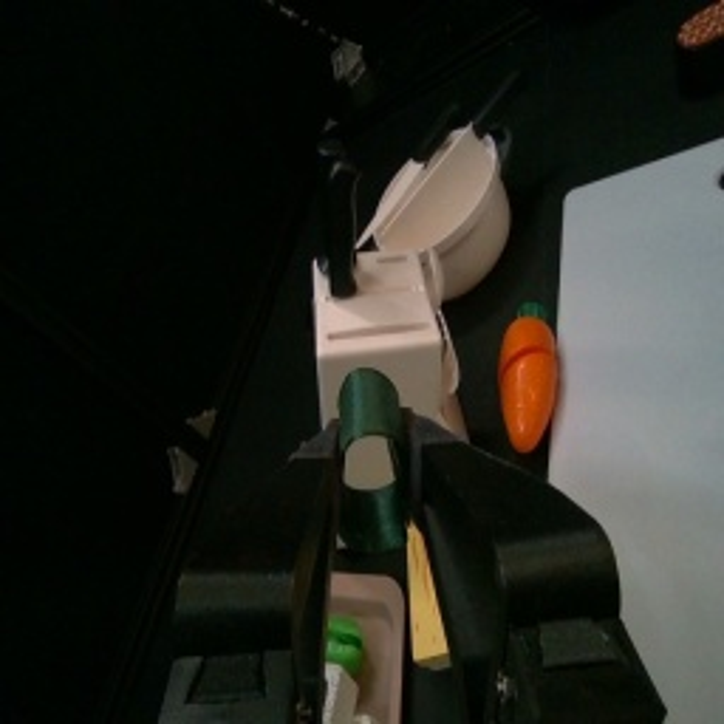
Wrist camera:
Would the toy carrot at column 530, row 360 make it through a 8 cm-wide passage? Answer yes or no.
yes
